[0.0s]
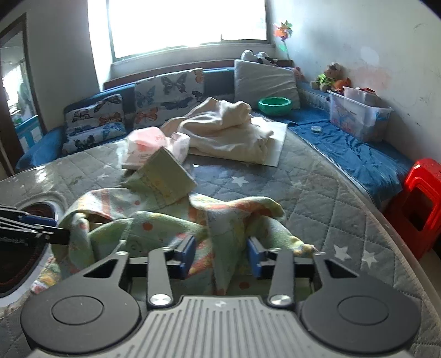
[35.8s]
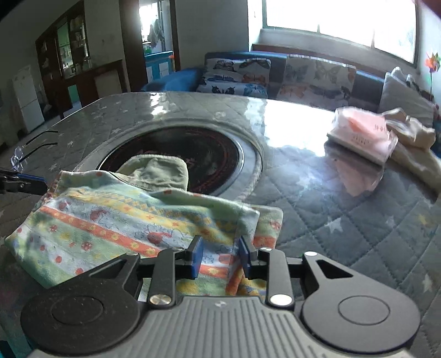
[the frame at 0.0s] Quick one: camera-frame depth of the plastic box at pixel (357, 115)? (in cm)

104cm

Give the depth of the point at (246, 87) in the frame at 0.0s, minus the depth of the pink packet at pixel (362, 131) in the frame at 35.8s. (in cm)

136cm

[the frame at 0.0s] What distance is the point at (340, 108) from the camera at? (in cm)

117cm

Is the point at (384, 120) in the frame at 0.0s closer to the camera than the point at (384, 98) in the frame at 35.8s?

yes

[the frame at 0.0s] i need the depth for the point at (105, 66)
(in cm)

171cm

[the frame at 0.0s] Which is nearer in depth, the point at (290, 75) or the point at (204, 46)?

the point at (290, 75)

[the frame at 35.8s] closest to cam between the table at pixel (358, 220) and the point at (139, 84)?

the table at pixel (358, 220)

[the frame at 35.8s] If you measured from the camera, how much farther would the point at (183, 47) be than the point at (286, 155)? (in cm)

152cm

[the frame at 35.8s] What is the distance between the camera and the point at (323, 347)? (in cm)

3cm

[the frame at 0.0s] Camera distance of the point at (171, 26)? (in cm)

191cm

